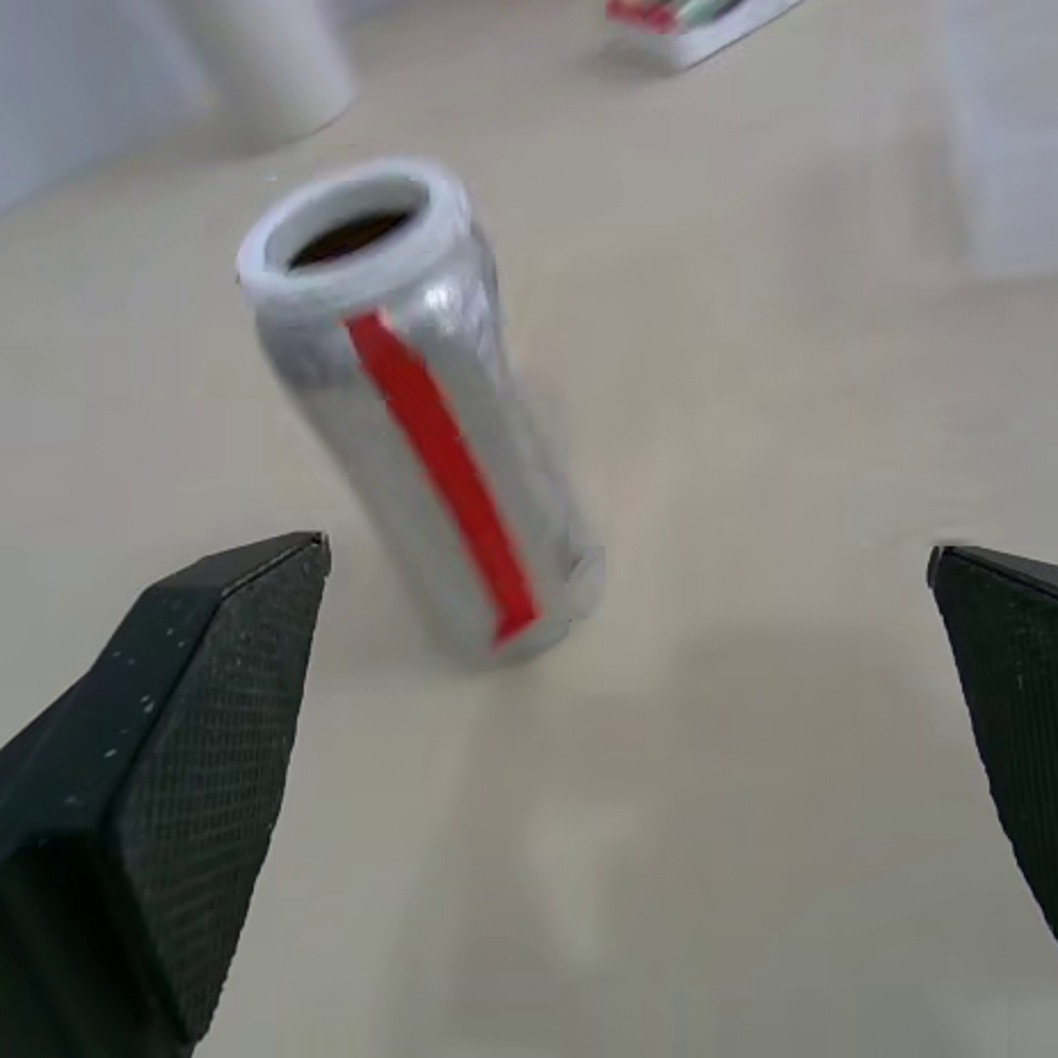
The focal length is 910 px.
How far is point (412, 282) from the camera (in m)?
0.147
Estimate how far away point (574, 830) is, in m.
0.174
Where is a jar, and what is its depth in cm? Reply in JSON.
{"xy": [419, 394], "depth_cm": 15.6}
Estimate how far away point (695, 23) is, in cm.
39.4
